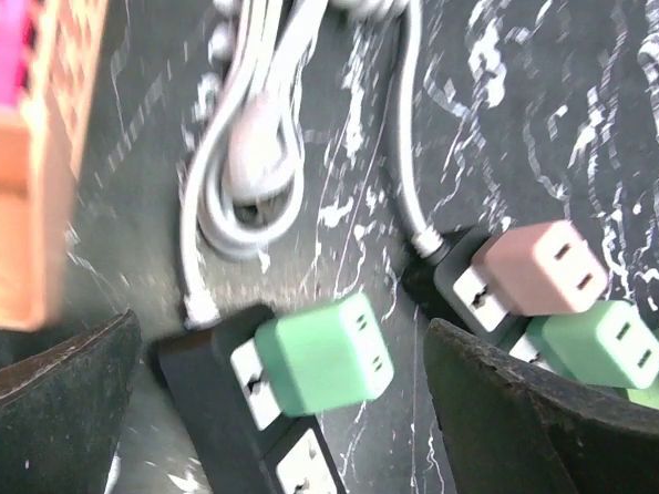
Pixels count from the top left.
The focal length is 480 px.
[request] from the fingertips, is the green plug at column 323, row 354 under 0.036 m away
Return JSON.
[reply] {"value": false}
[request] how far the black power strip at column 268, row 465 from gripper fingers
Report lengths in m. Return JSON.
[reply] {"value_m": 0.073}
